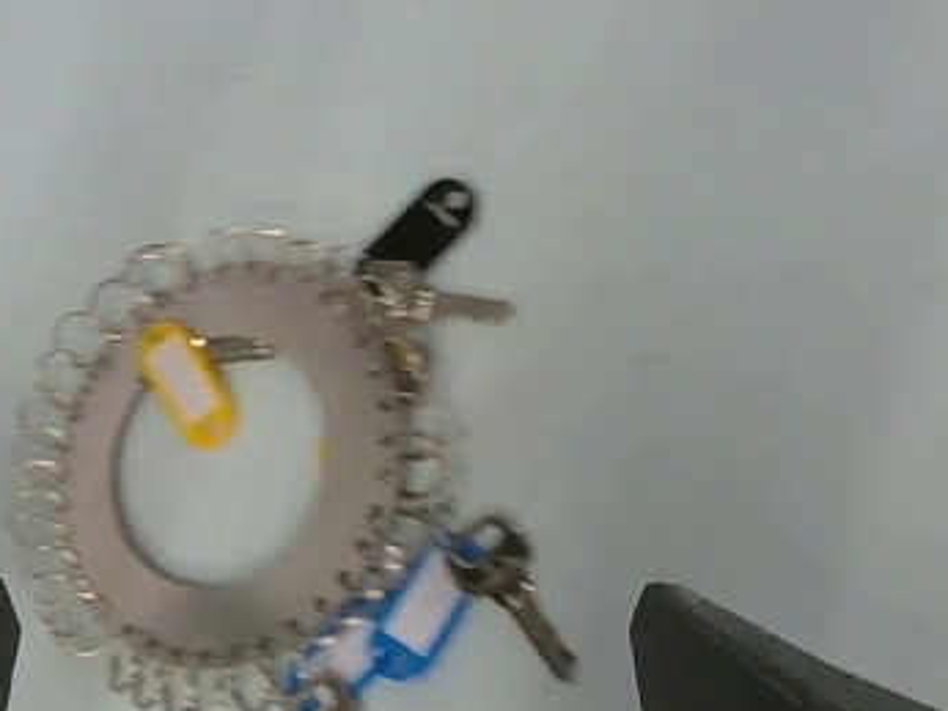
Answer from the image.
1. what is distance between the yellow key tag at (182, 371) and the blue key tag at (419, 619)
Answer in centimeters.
About 12.5 cm apart.
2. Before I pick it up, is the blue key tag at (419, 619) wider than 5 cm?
Nope.
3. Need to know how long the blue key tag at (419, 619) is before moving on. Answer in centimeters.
Roughly 3.9 cm at its longest.
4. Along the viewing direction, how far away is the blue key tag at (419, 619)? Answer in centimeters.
It's about 33.2 cm away.
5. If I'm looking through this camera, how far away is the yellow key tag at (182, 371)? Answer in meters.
I'd say 0.382 m.
